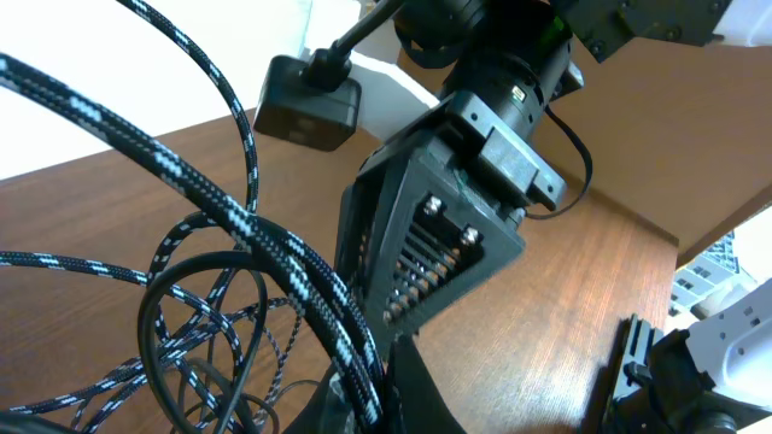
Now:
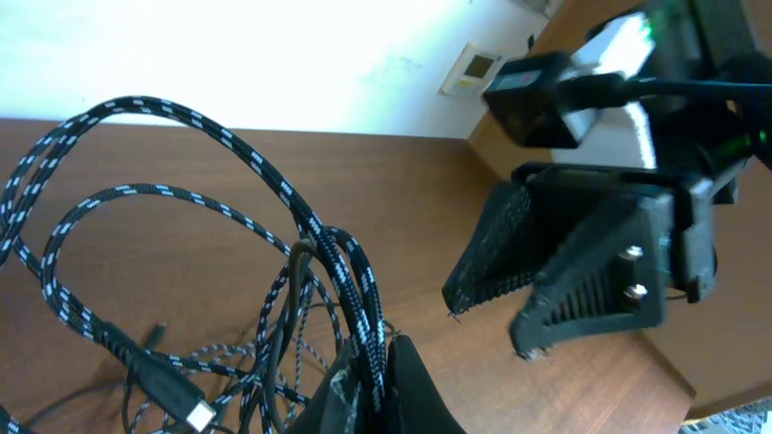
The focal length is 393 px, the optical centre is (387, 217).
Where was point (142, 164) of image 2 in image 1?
[45, 219]
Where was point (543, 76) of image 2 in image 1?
moved
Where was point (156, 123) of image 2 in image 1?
[42, 167]
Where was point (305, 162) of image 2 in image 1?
[232, 151]
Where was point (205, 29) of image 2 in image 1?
[45, 38]
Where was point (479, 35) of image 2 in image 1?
out of view
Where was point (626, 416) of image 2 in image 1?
[626, 287]
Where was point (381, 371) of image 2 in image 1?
on the gripper
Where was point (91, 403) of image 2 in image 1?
out of view
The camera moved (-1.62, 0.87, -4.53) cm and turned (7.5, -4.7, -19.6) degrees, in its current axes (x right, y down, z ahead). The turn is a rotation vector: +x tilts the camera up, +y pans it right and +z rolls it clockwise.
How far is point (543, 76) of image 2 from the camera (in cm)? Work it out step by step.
Same point in image 1: it moved, so can't triangulate
Depth by eye ≈ 17.2 cm
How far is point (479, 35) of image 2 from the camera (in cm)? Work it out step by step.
Same point in image 1: out of view, so can't triangulate
Depth by eye ≈ 85.3 cm
